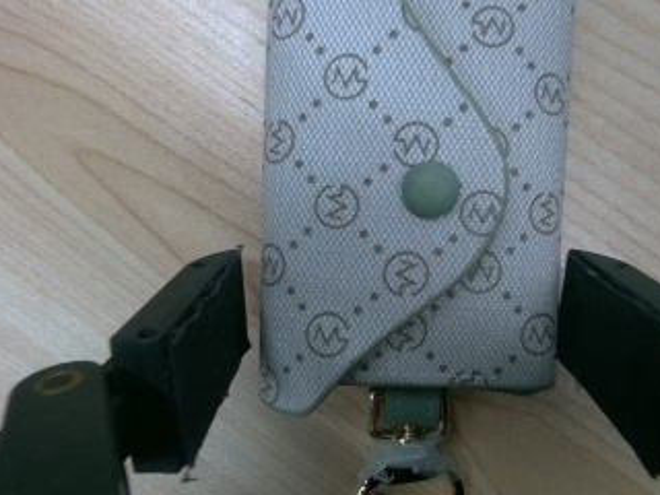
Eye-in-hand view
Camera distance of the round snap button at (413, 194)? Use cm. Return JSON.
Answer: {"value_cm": 8.2}
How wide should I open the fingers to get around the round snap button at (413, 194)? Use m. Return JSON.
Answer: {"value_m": 0.010}
